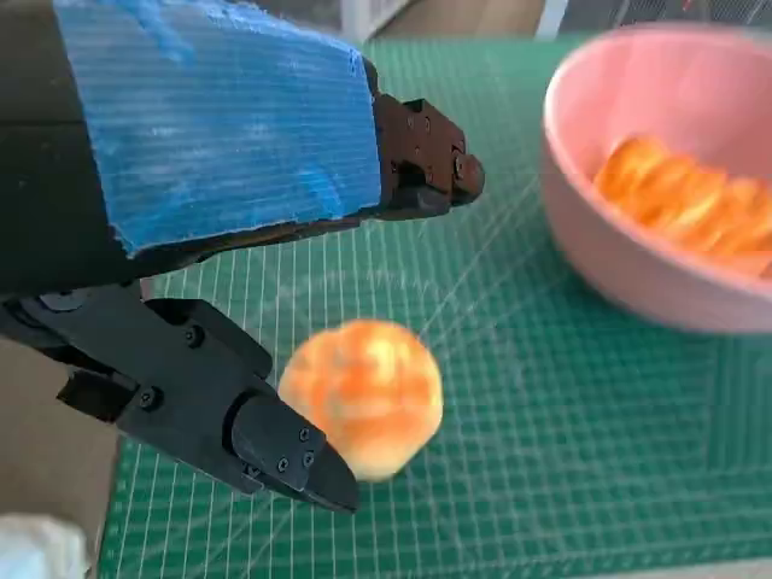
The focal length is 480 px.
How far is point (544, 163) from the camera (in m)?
0.242
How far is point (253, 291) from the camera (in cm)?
29.0
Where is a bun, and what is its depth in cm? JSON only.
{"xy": [364, 396], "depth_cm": 20.8}
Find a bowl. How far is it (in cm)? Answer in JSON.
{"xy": [638, 265], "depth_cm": 20.8}
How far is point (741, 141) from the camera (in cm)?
30.9
